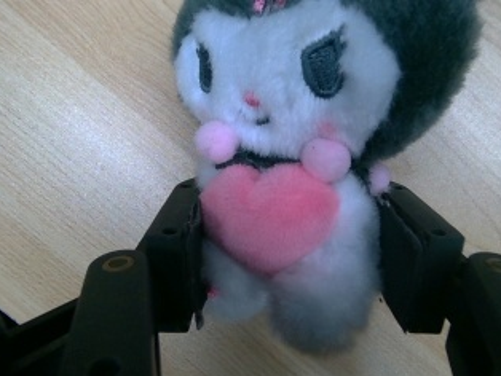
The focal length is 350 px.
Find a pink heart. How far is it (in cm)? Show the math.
Location: (270, 209)
Edge pixels: (227, 168), (309, 251)
Span in the image = √((309 - 227)² + (251 - 168)²) = 117 px
Actual span ≈ 2.6 cm
Depth = focal length × actual span / span in the image = 350 × 2.6 / 117 = 7.8 cm
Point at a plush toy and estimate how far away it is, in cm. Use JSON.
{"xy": [319, 80], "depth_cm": 6.8}
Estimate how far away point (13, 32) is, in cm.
12.3
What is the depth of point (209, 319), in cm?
12.9
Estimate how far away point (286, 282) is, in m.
0.075
